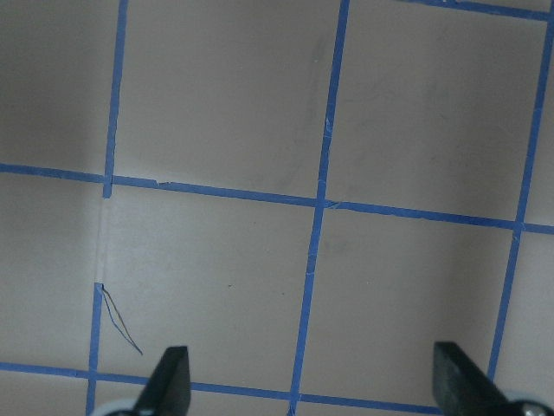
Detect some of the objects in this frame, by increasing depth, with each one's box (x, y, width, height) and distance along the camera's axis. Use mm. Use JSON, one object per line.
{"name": "thin blue tape strand", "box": [0, 164, 104, 19], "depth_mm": 460}
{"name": "thin blue tape strand", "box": [86, 283, 17, 132], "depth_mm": 477}
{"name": "thin blue tape strand", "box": [0, 362, 88, 17], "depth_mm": 486}
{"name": "thin blue tape strand", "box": [97, 373, 193, 27], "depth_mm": 492}

